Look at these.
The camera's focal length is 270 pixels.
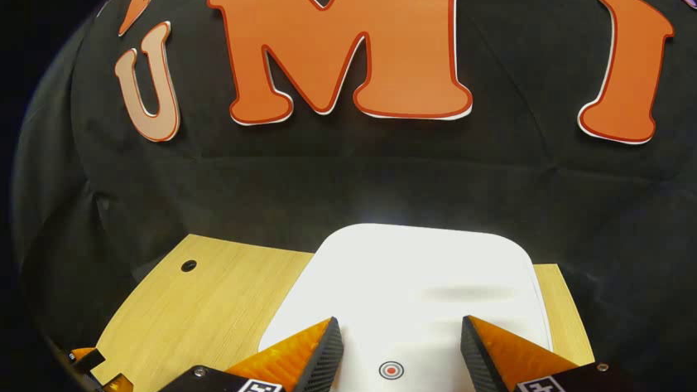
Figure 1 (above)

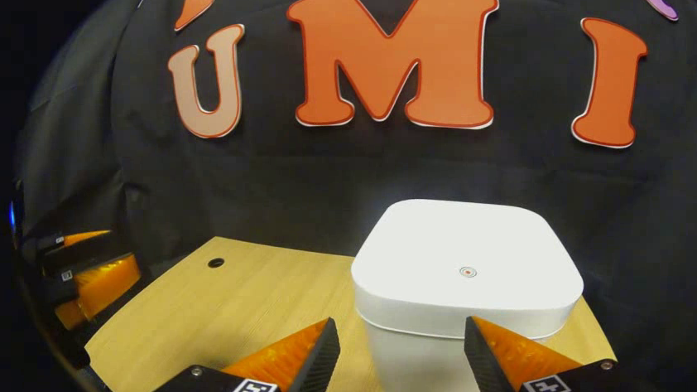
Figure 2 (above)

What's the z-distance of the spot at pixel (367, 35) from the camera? 34.8 cm.
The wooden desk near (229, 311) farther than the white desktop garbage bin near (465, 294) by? 35.4 cm.
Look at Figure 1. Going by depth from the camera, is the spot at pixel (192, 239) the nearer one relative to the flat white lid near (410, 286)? No.
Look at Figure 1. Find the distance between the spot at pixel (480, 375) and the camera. 8.2 cm.
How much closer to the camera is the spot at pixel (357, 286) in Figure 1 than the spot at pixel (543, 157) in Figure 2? 16.6 cm.
